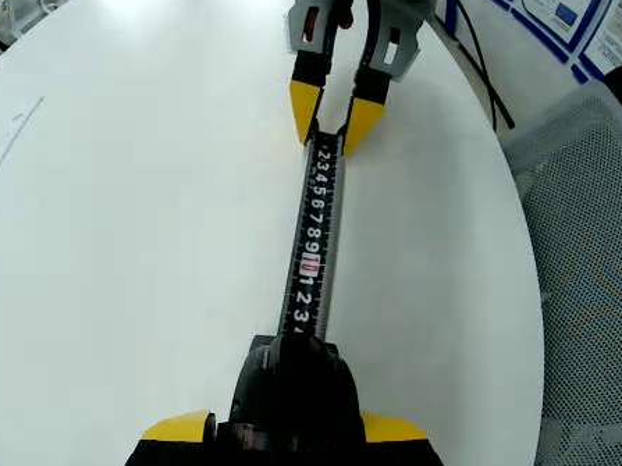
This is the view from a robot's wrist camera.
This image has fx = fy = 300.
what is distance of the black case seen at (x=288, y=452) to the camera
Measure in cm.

6.7

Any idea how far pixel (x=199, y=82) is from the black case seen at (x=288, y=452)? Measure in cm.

31.2

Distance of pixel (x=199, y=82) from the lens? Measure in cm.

26.0

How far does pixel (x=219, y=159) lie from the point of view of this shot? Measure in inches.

8.5

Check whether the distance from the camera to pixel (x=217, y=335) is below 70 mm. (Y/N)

N

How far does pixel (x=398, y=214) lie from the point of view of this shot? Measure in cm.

20.3

